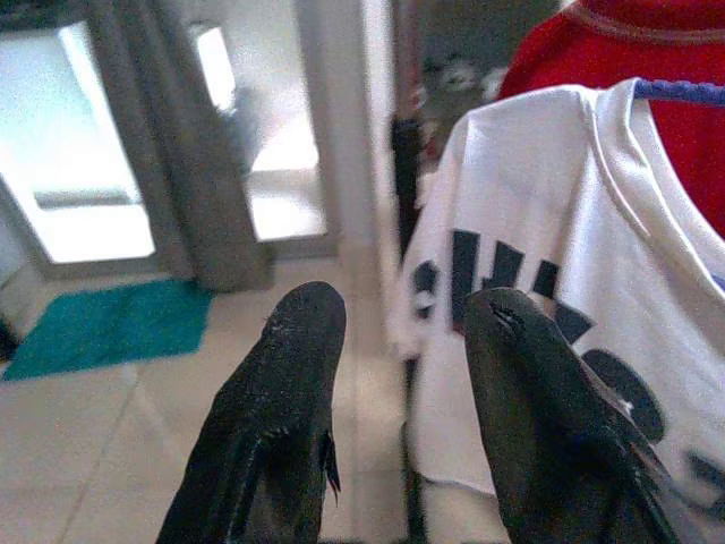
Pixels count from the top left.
### Work out how far the surface at (658, 406) is from the camera's viewpoint. (in inches) Return JSON.
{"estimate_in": 12.5}

### how far past the surface at (610, 258) is the surface at (616, 49), depth-wise
(in inches) Return JSON.
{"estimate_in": 2.2}

### camera distance: the surface at (639, 262) less than the surface at (256, 379)? Return JSON.
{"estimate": false}

### Work out how far the surface at (610, 258) is from the surface at (455, 231). (in inches) Return JSON.
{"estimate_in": 5.1}

### Distance from the surface at (256, 379) to the surface at (658, 406) in inches? Return JSON.
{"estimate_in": 13.5}

